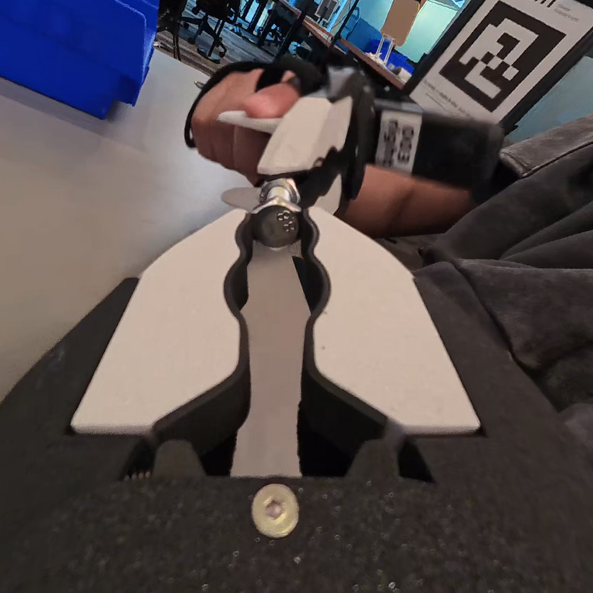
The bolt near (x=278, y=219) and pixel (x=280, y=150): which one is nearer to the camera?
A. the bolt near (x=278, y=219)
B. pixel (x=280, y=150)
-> A.
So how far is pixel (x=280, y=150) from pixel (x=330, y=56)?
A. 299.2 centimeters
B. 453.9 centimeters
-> A.
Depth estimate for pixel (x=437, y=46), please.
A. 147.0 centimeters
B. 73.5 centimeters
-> B.
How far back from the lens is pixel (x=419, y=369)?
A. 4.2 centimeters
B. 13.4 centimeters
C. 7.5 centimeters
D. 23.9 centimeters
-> C.
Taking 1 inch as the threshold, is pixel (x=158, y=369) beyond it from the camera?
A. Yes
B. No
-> A.
